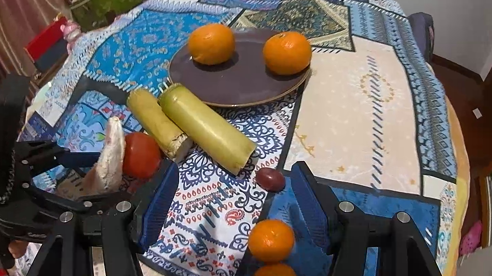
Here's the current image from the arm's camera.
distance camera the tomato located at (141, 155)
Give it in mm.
192 mm
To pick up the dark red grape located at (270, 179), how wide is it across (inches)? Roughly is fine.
1 in
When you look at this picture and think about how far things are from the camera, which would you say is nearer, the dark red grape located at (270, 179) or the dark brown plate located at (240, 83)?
the dark red grape
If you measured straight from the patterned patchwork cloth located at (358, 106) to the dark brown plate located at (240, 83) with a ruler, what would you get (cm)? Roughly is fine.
16 cm
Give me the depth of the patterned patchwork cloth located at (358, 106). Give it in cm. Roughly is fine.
23 cm
